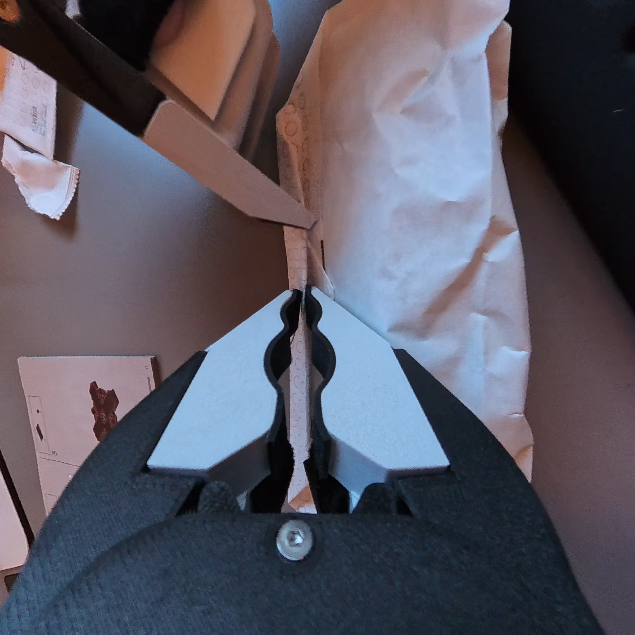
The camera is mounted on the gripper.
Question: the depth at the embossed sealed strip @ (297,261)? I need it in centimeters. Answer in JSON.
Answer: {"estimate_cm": 14.2}

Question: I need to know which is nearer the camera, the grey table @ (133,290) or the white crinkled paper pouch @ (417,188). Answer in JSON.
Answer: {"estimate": "white crinkled paper pouch"}

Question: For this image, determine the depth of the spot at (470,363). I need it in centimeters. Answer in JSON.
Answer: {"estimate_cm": 11.1}

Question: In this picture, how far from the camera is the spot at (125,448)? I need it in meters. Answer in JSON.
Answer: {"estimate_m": 0.066}

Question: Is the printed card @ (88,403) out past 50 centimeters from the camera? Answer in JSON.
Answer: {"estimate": false}

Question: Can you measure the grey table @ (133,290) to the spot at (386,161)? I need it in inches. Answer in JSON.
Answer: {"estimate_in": 7.1}

